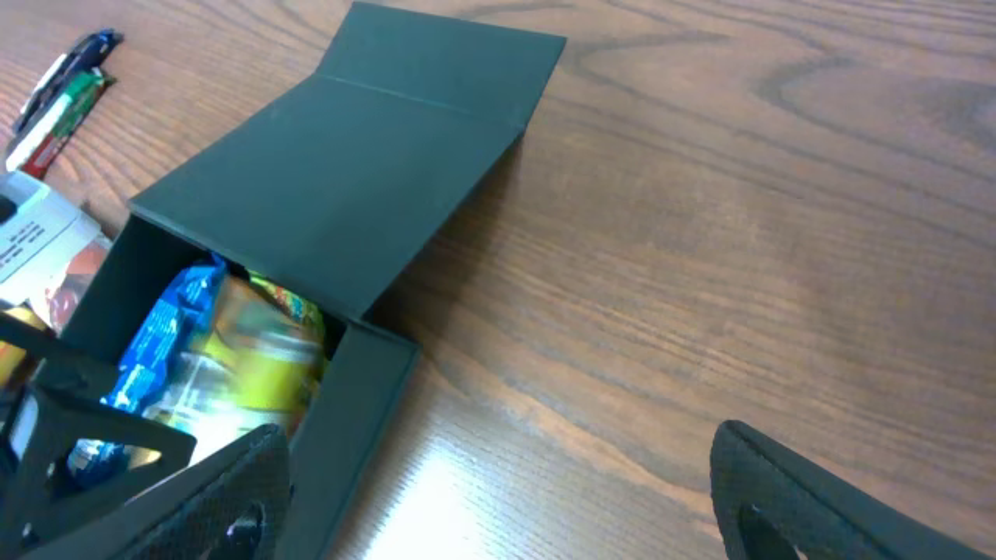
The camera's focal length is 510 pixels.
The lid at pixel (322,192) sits 268 mm from the gripper's fingertips.
